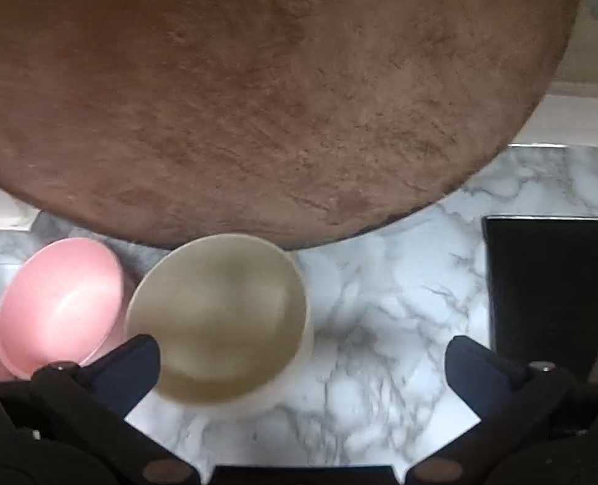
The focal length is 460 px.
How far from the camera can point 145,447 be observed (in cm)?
6.3

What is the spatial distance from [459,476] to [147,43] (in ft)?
0.67

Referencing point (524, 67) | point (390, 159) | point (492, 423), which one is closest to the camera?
point (492, 423)

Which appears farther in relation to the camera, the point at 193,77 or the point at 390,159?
the point at 390,159

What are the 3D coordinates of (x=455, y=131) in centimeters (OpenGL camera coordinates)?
(8.4, 6.0, -23.2)

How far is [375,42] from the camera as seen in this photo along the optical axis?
0.19m

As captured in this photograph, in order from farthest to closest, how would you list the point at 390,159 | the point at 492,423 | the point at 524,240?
the point at 524,240 > the point at 390,159 > the point at 492,423

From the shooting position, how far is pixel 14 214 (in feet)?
1.10

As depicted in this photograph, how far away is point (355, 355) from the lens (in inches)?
11.31

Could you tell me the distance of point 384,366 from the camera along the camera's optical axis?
10.99 inches

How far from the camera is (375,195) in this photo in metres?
0.28

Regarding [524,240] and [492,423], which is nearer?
[492,423]

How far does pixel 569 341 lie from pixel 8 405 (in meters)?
0.30

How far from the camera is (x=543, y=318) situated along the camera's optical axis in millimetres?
270

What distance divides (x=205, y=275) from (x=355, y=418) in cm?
13.1

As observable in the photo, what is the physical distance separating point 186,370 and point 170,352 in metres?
0.02

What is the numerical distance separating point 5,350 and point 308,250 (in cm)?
23.5

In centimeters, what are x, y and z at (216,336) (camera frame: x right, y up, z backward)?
(-5.3, -6.1, -28.7)

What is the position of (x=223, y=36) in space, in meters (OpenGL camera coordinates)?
(-0.034, 0.091, -0.187)

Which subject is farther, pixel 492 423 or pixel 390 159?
pixel 390 159

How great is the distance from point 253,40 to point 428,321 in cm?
20.4

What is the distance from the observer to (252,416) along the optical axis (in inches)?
10.80

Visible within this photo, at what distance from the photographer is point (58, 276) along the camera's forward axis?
322 mm
